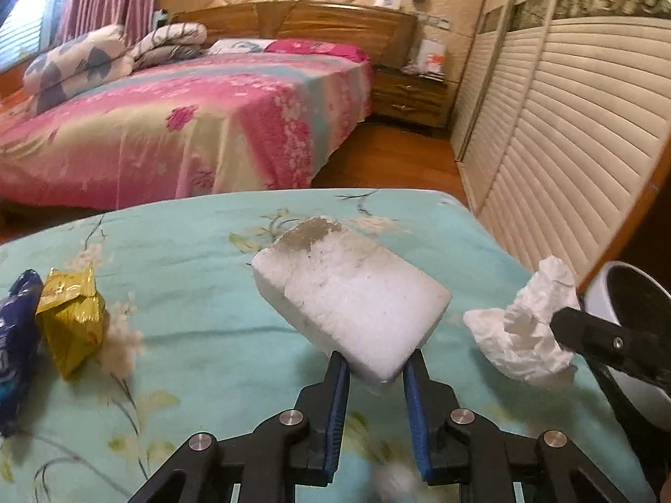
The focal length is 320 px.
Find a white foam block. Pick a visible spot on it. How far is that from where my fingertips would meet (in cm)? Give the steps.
Where the fingertips would meet: at (375, 367), depth ≈ 13.1 cm
White foam block: at (343, 289), depth ≈ 11.6 cm
Ahead = object depth − fingertip depth = 11.6 − 13.1 = -1.5 cm
Right of the fingertips ≈ -1.2 cm
Down from the fingertips ≈ -3.3 cm
Distance = √(ahead² + right² + down²) = √((-1.5)² + (-1.2)² + (-3.3)²) = 3.8 cm
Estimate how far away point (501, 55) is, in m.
1.054
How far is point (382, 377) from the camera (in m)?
0.102
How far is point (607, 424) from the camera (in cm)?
15.3
